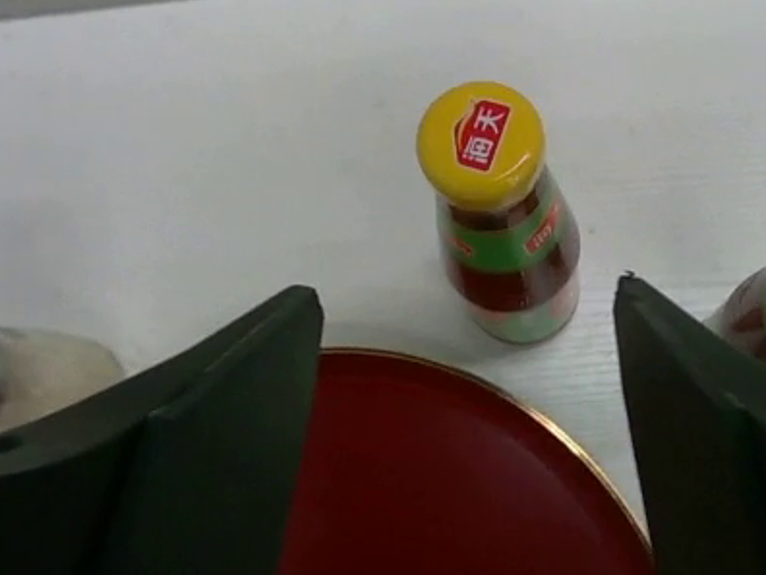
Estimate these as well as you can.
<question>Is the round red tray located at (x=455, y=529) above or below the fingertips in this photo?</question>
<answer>Below.</answer>
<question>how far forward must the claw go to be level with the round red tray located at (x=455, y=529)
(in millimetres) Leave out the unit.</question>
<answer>25</answer>
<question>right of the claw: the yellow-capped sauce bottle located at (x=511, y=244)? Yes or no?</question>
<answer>Yes.</answer>
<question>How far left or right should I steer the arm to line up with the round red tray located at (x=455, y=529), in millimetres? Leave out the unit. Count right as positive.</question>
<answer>-10</answer>
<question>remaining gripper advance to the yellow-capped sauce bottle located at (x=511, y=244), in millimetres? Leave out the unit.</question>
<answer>57</answer>
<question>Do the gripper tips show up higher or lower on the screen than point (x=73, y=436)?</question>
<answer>Higher.</answer>
